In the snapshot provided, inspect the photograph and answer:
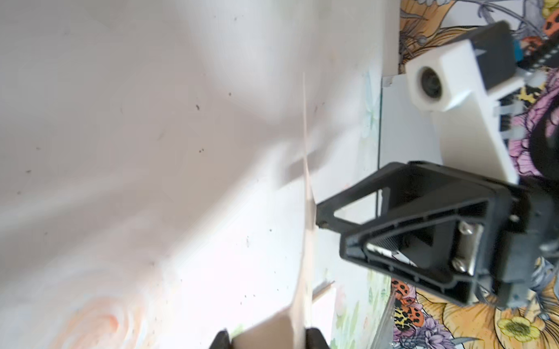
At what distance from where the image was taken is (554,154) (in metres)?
0.199

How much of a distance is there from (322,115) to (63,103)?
215mm

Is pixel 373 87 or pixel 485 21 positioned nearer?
pixel 373 87

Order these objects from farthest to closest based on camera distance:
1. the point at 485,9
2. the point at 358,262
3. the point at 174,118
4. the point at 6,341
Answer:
the point at 485,9
the point at 358,262
the point at 174,118
the point at 6,341

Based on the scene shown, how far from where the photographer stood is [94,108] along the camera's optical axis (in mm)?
103

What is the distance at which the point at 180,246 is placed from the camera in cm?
13.9

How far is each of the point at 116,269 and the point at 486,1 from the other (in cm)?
63.6

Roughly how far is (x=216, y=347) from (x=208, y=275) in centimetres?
8.1

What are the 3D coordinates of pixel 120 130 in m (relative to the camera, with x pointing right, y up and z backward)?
(-0.065, 0.017, -0.112)

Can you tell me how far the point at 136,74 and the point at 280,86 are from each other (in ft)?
0.361

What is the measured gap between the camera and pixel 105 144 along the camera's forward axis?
0.107m

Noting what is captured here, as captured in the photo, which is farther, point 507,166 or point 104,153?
point 507,166

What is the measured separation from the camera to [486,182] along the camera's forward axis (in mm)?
168

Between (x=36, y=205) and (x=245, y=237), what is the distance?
0.372 ft

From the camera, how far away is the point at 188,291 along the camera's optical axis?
14.5 cm

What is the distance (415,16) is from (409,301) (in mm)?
607

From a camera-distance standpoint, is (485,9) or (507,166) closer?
(507,166)

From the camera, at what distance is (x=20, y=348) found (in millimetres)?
86

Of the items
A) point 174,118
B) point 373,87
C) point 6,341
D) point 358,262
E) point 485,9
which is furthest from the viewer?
point 485,9

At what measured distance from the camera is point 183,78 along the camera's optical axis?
0.446 ft

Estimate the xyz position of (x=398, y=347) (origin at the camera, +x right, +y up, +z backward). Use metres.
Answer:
(0.330, -0.453, -0.747)

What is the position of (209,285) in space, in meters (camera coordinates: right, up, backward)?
(-0.042, -0.062, -0.158)

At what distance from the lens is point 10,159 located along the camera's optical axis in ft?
0.275
